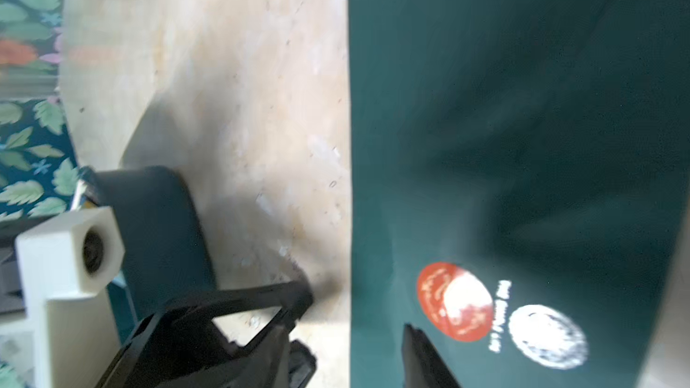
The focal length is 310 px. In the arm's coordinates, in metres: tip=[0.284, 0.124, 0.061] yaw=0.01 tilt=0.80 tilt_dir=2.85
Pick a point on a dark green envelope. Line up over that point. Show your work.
Dark green envelope: at (537, 57)
Spot straight below the gripper: (425, 274)
Gap right in the picture ~ 0.030 m
Gap up in the picture ~ 0.080 m
Picture right, in the arm's axes = (cos(yaw), sin(yaw)) = (cos(0.01), sin(0.01)) = (1.000, 0.010)
Picture up, in the arm's axes = (-sin(yaw), cos(yaw)) = (-0.010, 1.000)
Move = gap right * picture right + gap up * picture up = 0.030 * (1.000, 0.010) + 0.080 * (-0.010, 1.000) = (0.029, 0.080) m
Target = tip + move = (0.284, 0.124) + (0.029, 0.080) = (0.313, 0.204) m
Distance to move = sqrt(0.029**2 + 0.080**2) = 0.085 m
Lined up to begin with (within 0.02 m)? 0.085 >= 0.02, so no
